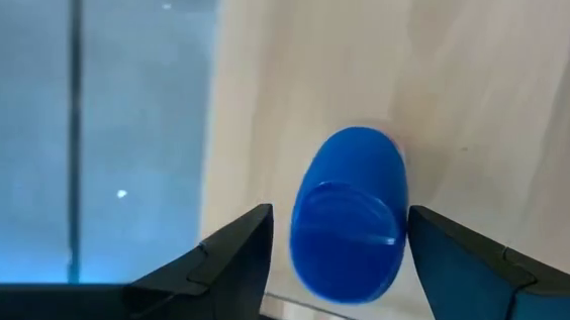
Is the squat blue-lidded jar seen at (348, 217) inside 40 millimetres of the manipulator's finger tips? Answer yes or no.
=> yes
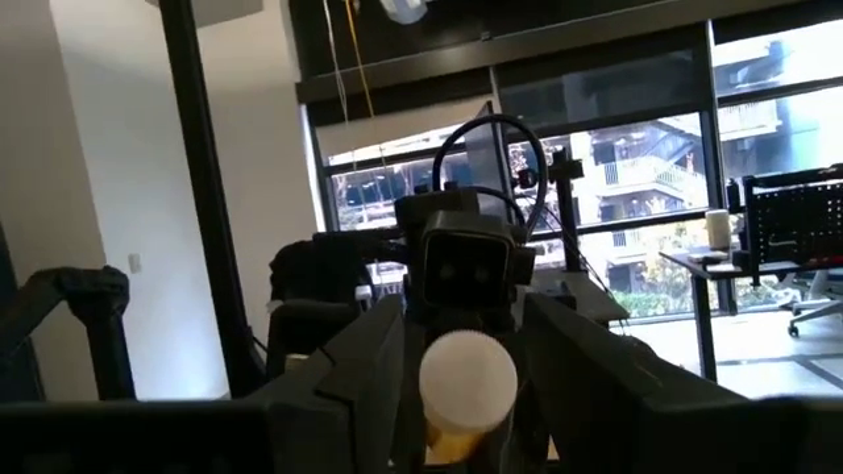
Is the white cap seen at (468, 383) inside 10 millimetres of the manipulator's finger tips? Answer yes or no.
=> no
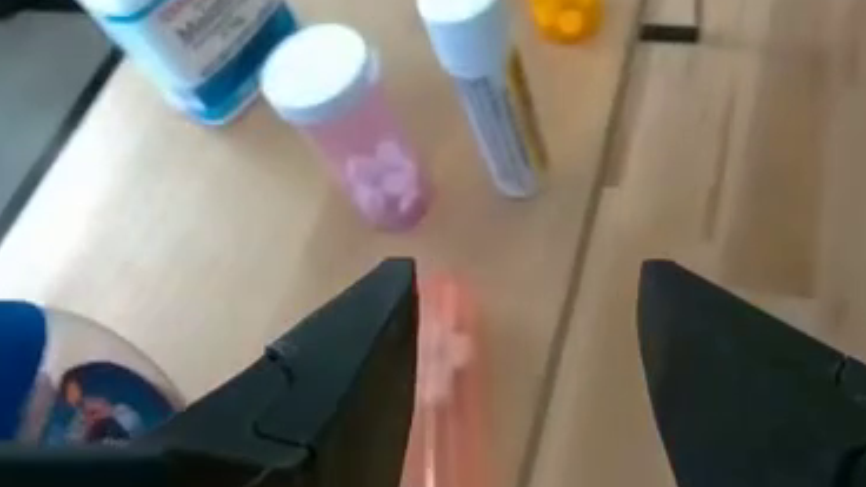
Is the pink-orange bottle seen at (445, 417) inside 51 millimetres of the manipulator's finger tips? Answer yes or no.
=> no
